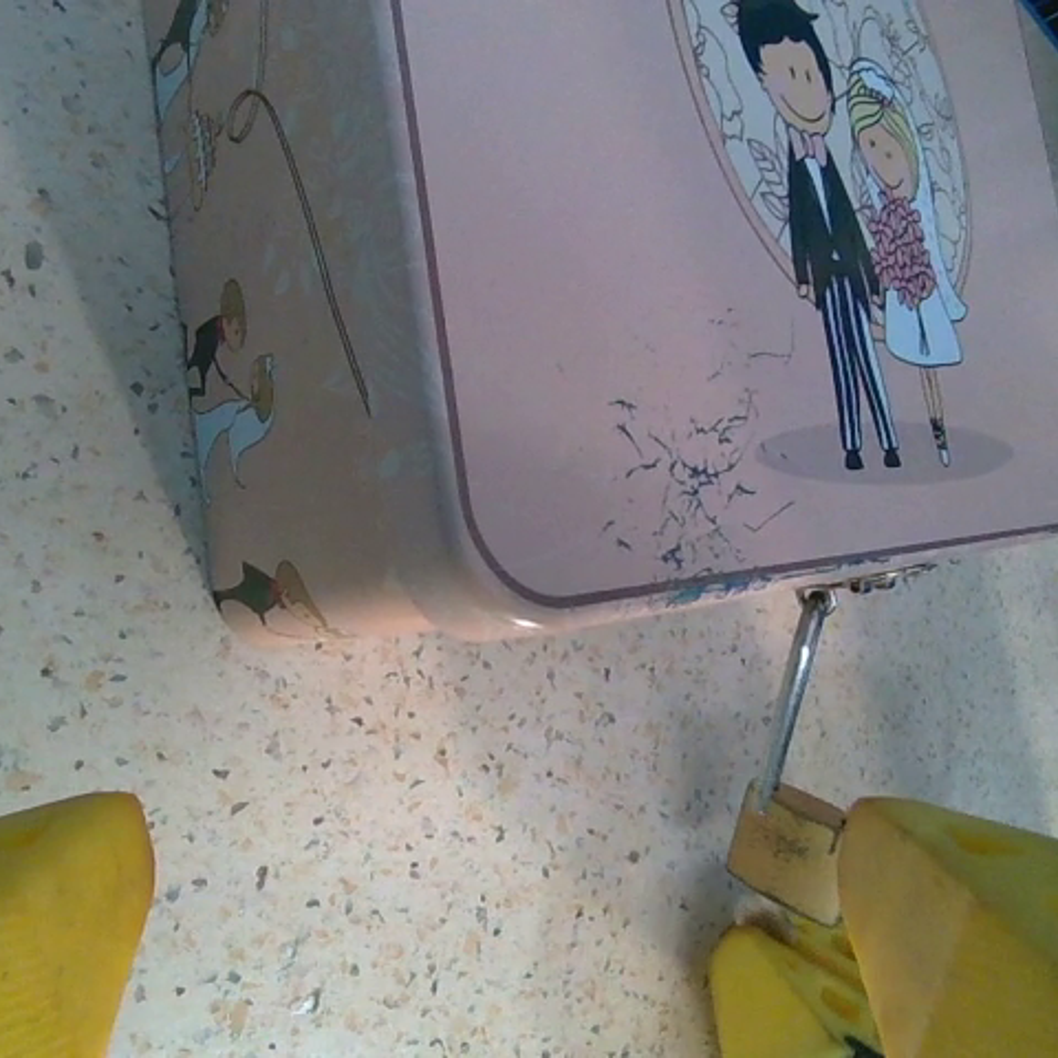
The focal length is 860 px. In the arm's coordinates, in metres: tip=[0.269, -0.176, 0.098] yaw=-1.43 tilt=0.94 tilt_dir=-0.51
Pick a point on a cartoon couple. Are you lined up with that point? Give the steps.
Cartoon couple: pixel (900, 285)
Going straight down, the gripper lands at: (194, 791)
Gap right in the image ≈ 0.112 m
Gap up in the image ≈ 0.105 m
Image right, in the arm's axes = (cos(yaw), sin(yaw)) = (cos(-1.43), sin(-1.43)) = (0.140, -0.990)
Image up, in the arm's axes = (-sin(yaw), cos(yaw)) = (0.990, 0.140)
Move = gap right · image right + gap up · image up = 0.112 · (0.140, -0.990) + 0.105 · (0.990, 0.140) = (0.120, -0.096) m
New position = tip + move = (0.269, -0.176) + (0.120, -0.096) = (0.389, -0.272) m
Distance to move = √(0.120² + (-0.096)²) = 0.154 m
Lined up (within 0.02 m)? 0.154 ≥ 0.02, so no
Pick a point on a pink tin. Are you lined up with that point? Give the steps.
Pink tin: pixel (596, 309)
Going straight down, the gripper lands at: (194, 791)
Gap right in the image ≈ 0.021 m
Gap up in the image ≈ 0.071 m
Image right, in the arm's axes = (cos(yaw), sin(yaw)) = (cos(-1.43), sin(-1.43)) = (0.140, -0.990)
Image up, in the arm's axes = (-sin(yaw), cos(yaw)) = (0.990, 0.140)
Move = gap right · image right + gap up · image up = 0.021 · (0.140, -0.990) + 0.071 · (0.990, 0.140) = (0.073, -0.011) m
New position = tip + move = (0.269, -0.176) + (0.073, -0.011) = (0.342, -0.187) m
Distance to move = √(0.073² + (-0.011)²) = 0.074 m
Lined up (within 0.02 m)? 0.074 ≥ 0.02, so no
